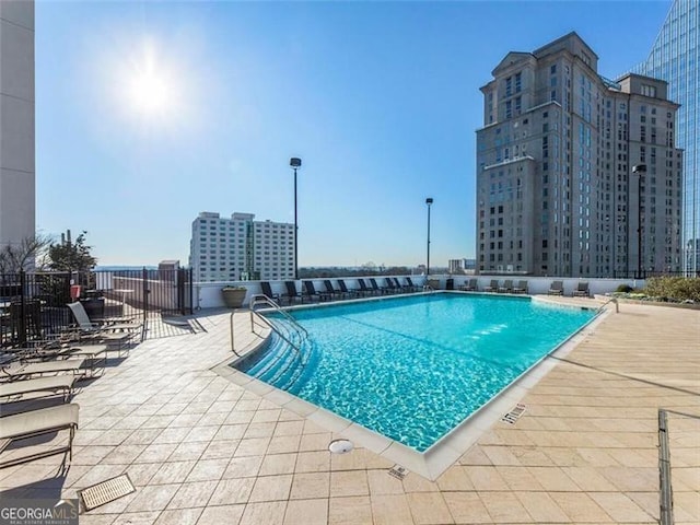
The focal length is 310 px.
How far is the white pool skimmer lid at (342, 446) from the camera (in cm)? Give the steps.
Opposite edges: (328, 446), (353, 446)
Physical size ≈ 22.4 cm
Size in the image = 353 − 328 = 25 px
Depth = focal length × physical size / size in the image = 310 × 22.4 / 25 = 277.8 cm
